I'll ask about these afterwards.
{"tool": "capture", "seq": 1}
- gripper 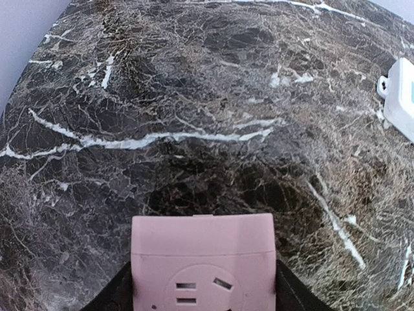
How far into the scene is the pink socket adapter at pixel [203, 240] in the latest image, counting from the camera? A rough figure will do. Maybe 3 inches.
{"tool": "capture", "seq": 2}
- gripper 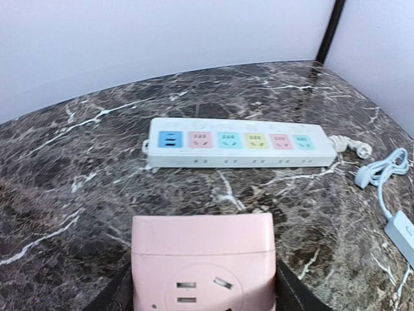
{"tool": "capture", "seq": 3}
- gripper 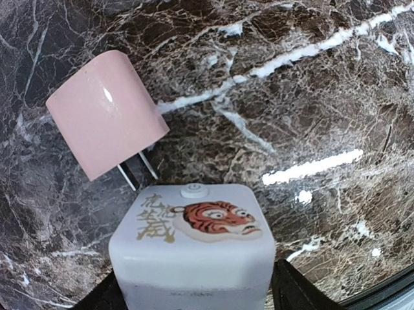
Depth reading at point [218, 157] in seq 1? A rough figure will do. Point [218, 157] in seq 1 sits about 6 inches away.
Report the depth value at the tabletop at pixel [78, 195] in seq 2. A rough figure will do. Close to 10 inches.
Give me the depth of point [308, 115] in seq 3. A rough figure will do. It's about 4 inches away.
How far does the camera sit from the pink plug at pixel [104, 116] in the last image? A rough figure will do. I'd say 3 inches.
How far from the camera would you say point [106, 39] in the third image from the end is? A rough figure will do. 8 inches.
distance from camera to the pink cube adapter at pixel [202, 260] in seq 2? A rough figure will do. Close to 3 inches.
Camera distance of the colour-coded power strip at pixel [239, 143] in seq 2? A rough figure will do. Estimated at 12 inches.
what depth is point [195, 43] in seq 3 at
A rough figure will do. Around 4 inches.
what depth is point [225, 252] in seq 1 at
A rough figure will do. It's 3 inches away.
